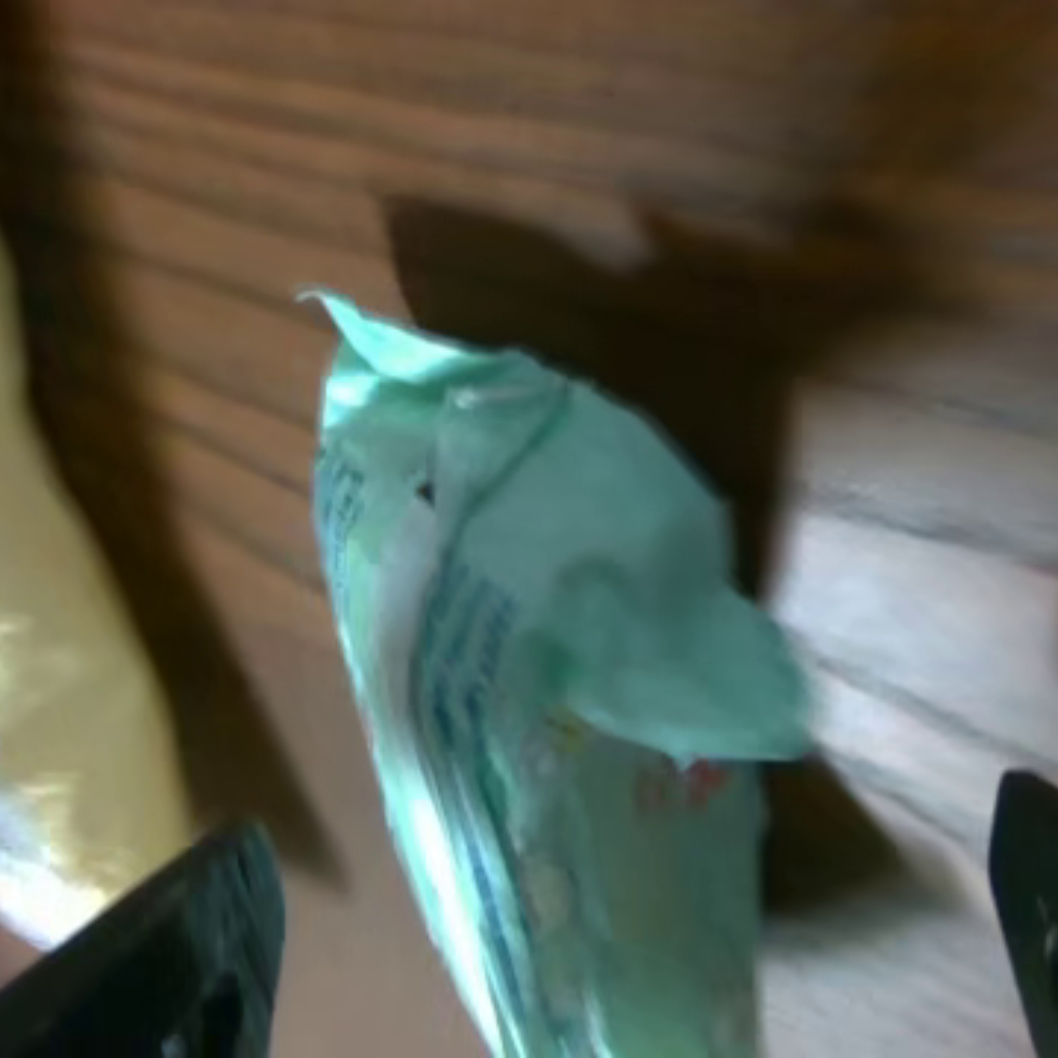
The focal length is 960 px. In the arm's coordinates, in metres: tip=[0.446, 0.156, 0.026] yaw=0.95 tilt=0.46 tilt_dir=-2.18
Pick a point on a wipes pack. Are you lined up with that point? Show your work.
Wipes pack: at (577, 686)
Going straight down, the gripper lands at: (607, 869)
Offset right in the picture ≈ -0.006 m
Offset up in the picture ≈ 0.018 m
Picture right, in the arm's axes = (cos(yaw), sin(yaw)) = (cos(0.95), sin(0.95)) = (0.582, 0.813)
Picture up, in the arm's axes = (-sin(yaw), cos(yaw)) = (-0.813, 0.582)
Move = offset right × picture right + offset up × picture up = -0.006 × (0.582, 0.813) + 0.018 × (-0.813, 0.582) = (-0.018, 0.006) m
New position = tip + move = (0.446, 0.156) + (-0.018, 0.006) = (0.428, 0.162) m
Length of the move = √((-0.018)² + 0.006²) = 0.019 m
Lined up (within 0.02 m)? 0.019 < 0.02, so yes
